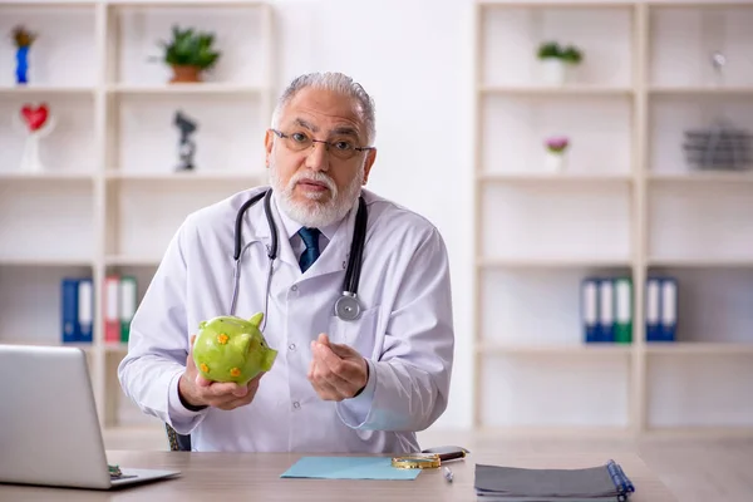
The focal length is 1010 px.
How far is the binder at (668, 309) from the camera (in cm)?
496.7
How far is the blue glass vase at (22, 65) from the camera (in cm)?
503.5
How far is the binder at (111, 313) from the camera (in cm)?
497.3
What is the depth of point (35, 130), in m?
5.04
